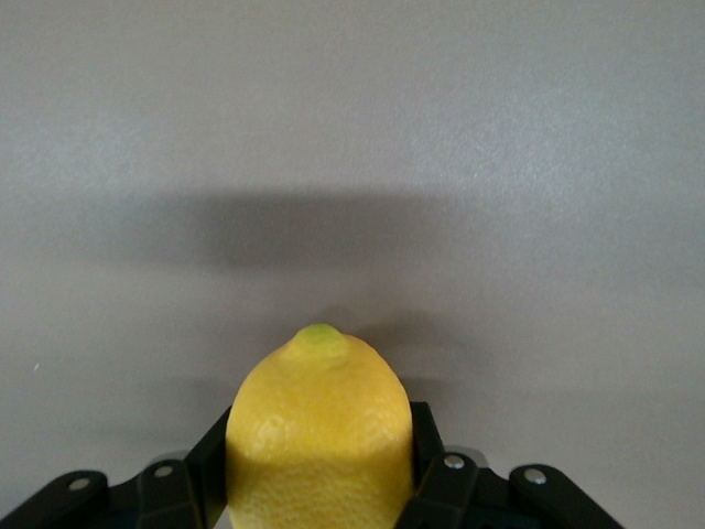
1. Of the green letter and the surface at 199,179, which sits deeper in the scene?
Not in frame.
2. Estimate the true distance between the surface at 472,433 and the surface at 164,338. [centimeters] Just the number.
13.0
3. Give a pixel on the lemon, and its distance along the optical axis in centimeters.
321,435, 11.5 centimetres
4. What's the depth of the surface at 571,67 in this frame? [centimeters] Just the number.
14.2
